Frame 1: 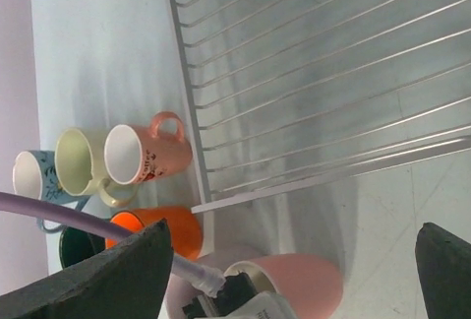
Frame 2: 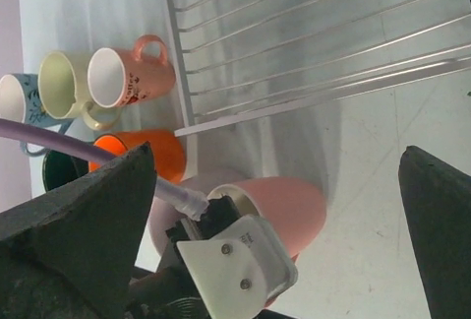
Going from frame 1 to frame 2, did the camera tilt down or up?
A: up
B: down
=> B
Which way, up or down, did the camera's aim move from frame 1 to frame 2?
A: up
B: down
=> B
